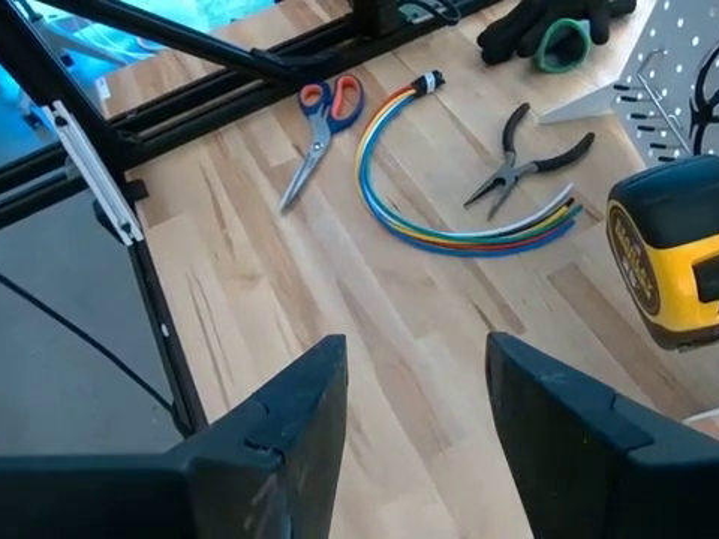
From where the picture was taken, the spot at pixel (x=342, y=113) is about 56 cm away.
From the viewpoint of this photo, the spot at pixel (x=92, y=402) is 127 cm away.
Weighing the spot at pixel (x=703, y=445) against the spot at pixel (x=120, y=125) for camera distance, the nearer is the spot at pixel (x=703, y=445).
From the lens, the spot at pixel (x=324, y=291) is about 45 cm away.
